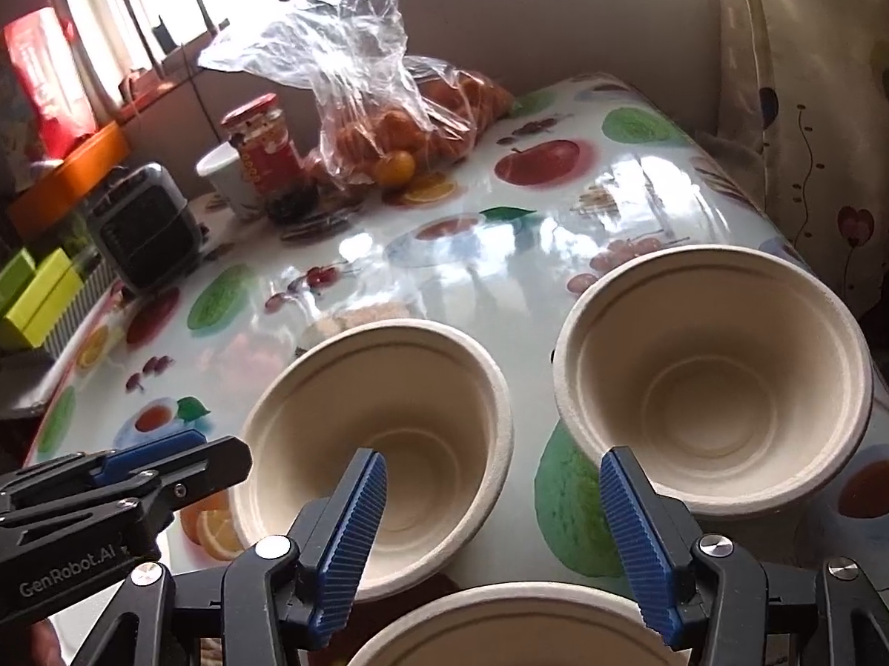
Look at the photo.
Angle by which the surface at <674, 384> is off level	10 degrees
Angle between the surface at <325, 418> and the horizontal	59 degrees
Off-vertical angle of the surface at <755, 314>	29 degrees
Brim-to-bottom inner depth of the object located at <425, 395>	4.8 centimetres
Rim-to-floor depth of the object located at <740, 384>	5.0 centimetres
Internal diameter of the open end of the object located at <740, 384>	11.8 centimetres
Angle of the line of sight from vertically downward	47 degrees
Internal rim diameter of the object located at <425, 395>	11.7 centimetres
